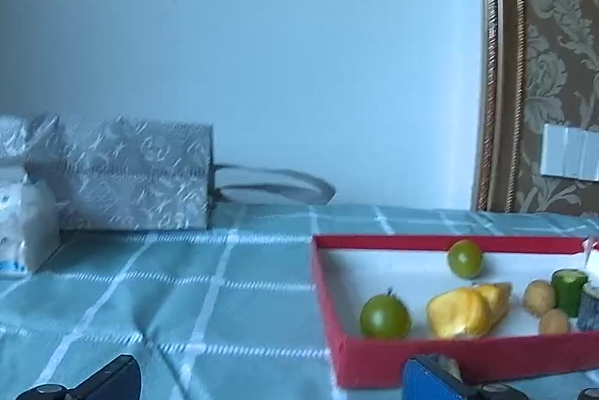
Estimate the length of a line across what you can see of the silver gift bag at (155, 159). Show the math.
Physical size ≈ 11.7 cm
Endpoints: (152, 229), (158, 121)
Size in pixels = √((158 - 152)² + (229 - 121)²) = 108 px
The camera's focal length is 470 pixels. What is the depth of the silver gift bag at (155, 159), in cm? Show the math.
Distance = focal length × physical size / size in pixels = 470 × 11.7 / 108 = 50.9 cm
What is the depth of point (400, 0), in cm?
68.7
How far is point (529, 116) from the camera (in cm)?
67.7
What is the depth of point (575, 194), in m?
0.72
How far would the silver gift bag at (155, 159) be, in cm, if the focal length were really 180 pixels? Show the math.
Distance = focal length × physical size / size in pixels = 180 × 11.7 / 108 = 19.5 cm
